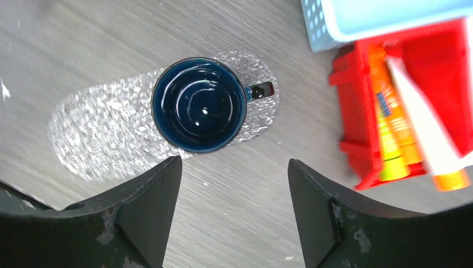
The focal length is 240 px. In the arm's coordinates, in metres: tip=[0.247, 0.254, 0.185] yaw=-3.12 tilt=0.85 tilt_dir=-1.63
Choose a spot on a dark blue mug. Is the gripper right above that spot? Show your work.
Dark blue mug: at (201, 97)
Where the gripper would land: (223, 142)
Offset right in the image ≈ -0.028 m
Offset up in the image ≈ 0.058 m
Image right, in the arm's axes = (cos(yaw), sin(yaw)) = (cos(-3.12), sin(-3.12)) = (-1.000, -0.022)
Image up, in the arm's axes = (-sin(yaw), cos(yaw)) = (0.022, -1.000)
Move = offset right × image right + offset up × image up = -0.028 × (-1.000, -0.022) + 0.058 × (0.022, -1.000) = (0.029, -0.057) m
New position = tip + move = (0.247, 0.254) + (0.029, -0.057) = (0.276, 0.197) m
Length of the move = √(0.029² + (-0.057)²) = 0.064 m
Lined up (within 0.02 m)? 0.064 ≥ 0.02, so no
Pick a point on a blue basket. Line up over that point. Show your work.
Blue basket: at (406, 14)
Where the gripper would land: (223, 142)
Offset right in the image ≈ 0.245 m
Offset up in the image ≈ 0.174 m
Image right, in the arm's axes = (cos(yaw), sin(yaw)) = (cos(-3.12), sin(-3.12)) = (-1.000, -0.022)
Image up, in the arm's axes = (-sin(yaw), cos(yaw)) = (0.022, -1.000)
Move = offset right × image right + offset up × image up = 0.245 × (-1.000, -0.022) + 0.174 × (0.022, -1.000) = (-0.241, -0.179) m
New position = tip + move = (0.247, 0.254) + (-0.241, -0.179) = (0.006, 0.075) m
Length of the move = √((-0.241)² + (-0.179)²) = 0.300 m
Already lined up (within 0.02 m)? 0.300 ≥ 0.02, so no
